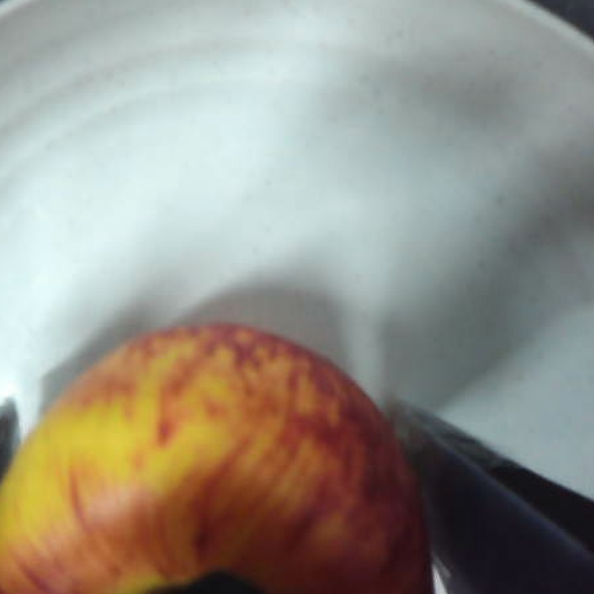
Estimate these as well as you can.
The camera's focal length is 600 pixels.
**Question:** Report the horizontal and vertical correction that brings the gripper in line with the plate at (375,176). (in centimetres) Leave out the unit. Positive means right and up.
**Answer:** [3.5, 5.2]

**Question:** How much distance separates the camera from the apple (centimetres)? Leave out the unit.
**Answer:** 7.6

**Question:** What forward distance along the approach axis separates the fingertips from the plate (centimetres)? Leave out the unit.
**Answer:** 1.1

